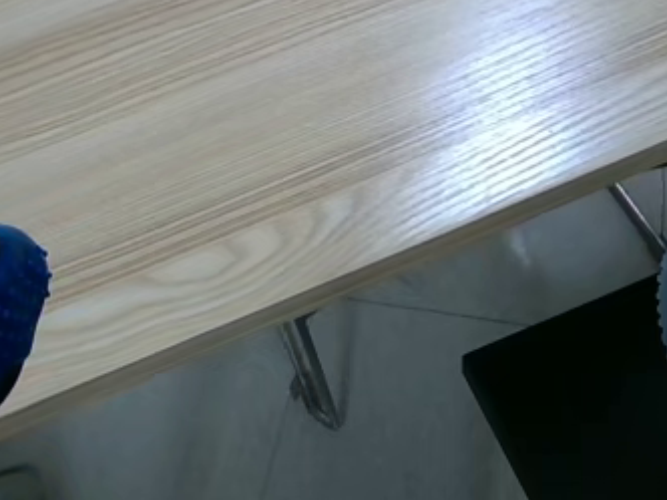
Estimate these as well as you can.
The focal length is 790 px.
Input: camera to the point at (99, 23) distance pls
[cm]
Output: Depth: 39.8 cm.
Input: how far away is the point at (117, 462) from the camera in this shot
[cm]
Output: Roughly 104.1 cm.
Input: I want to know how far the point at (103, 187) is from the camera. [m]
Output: Close to 0.341 m.
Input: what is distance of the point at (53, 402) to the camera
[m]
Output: The camera is 0.294 m from the point at (53, 402).
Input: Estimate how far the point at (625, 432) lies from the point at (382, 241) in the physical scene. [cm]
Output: About 27.0 cm apart.
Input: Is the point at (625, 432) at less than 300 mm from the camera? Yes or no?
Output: No
